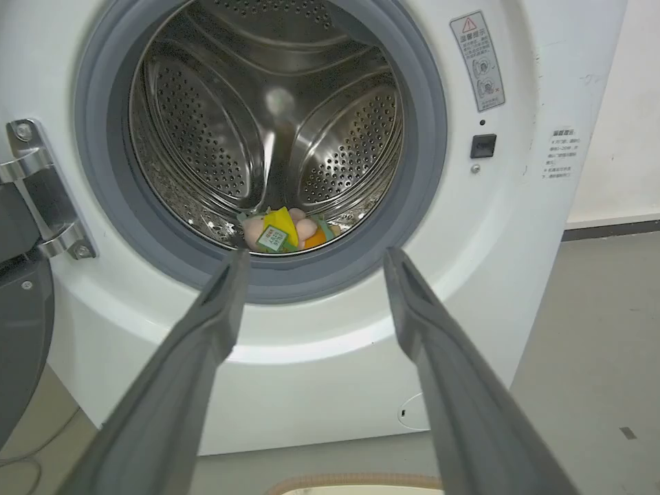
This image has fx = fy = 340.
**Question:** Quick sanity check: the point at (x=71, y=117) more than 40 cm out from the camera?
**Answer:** no

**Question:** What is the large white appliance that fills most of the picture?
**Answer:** A front-loading washing machine

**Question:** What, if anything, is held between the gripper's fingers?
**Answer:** Nothing

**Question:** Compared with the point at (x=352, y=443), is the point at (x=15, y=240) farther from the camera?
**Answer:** no

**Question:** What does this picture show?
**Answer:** An open front-loading washing machine with a few colorful items at the bottom of its metal drum, seen from behind two gray gripper fingers.

